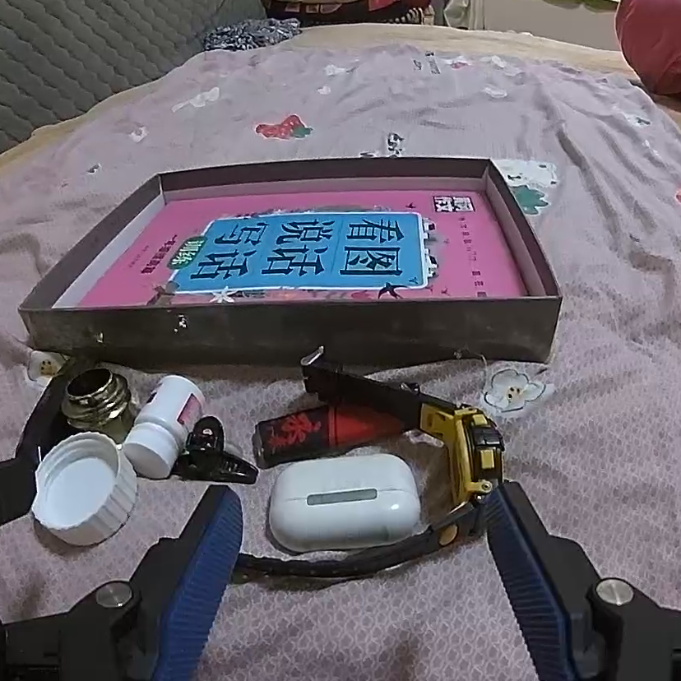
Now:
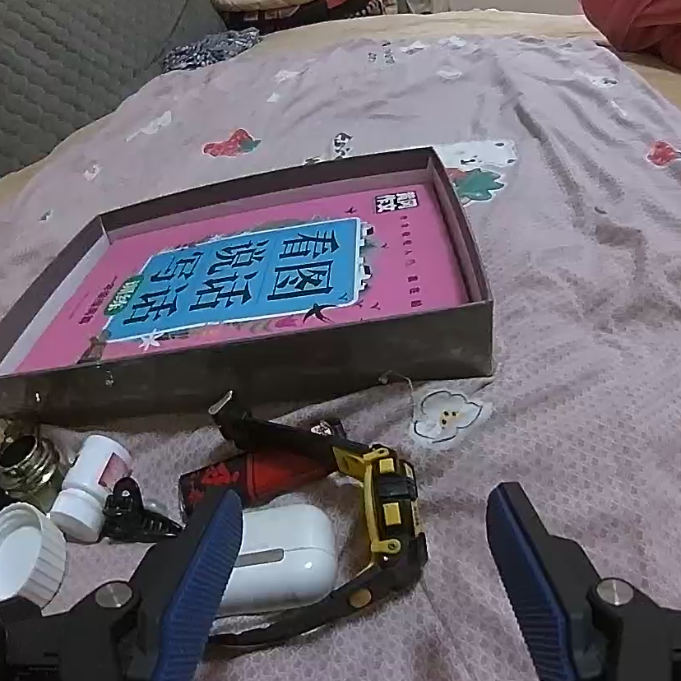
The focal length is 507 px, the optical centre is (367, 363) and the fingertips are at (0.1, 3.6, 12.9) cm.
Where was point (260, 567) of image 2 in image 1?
[352, 504]
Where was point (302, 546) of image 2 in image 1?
[393, 487]
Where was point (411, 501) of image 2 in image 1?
[501, 451]
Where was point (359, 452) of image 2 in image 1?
[449, 409]
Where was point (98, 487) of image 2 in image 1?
[176, 424]
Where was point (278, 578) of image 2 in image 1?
[369, 515]
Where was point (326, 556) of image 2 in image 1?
[412, 498]
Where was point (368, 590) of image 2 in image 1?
[456, 528]
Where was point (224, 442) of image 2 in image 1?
[305, 395]
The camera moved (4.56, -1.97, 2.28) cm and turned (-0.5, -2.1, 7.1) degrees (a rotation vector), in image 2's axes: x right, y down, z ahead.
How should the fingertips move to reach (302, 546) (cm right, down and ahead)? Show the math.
In image 1: (393, 487)
Lens distortion: small
Without the rotation = (393, 487) rotated by (0.5, 2.1, -7.1) degrees = (426, 477)
Disparity in x = 426 - 302 = 124 px
Pixels from centre = 426 - 367 = 59 px
Depth = (focal length × move right - pixels from centre × move ahead) / disparity = (507 × 4.56 - 59 × 2.28) / 124 = (2311.92 - 134.52) / 124 = 2177.4 / 124 = 17.6 cm
Right of the camera ≈ -2.4 cm
Down from the camera ≈ 6.7 cm
Offset = (right, down, depth) - fingertips = (-2.4, 6.7, 17.6) - (0.1, 3.6, 12.9) = (-2.5, 3.1, 4.7) cm
Between the fingers? no
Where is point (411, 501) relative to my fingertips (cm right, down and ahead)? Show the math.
In image 1: (501, 451)
Lens distortion: small
Without the rotation = (501, 451) rotated by (0.5, 2.1, -7.1) degrees = (531, 429)
Disparity in x = 531 - 411 = 120 px
Pixels from centre = 531 - 367 = 164 px
Depth = (focal length × move right - pixels from centre × move ahead) / disparity = (507 × 4.56 - 164 × 2.28) / 120 = (2311.92 - 373.92) / 120 = 1938 / 120 = 16.1 cm
Right of the camera ≈ 1.4 cm
Down from the camera ≈ 4.6 cm
Offset = (right, down, depth) - fingertips = (1.4, 4.6, 16.1) - (0.1, 3.6, 12.9) = (1.3, 1.0, 3.2) cm
Between the fingers? no
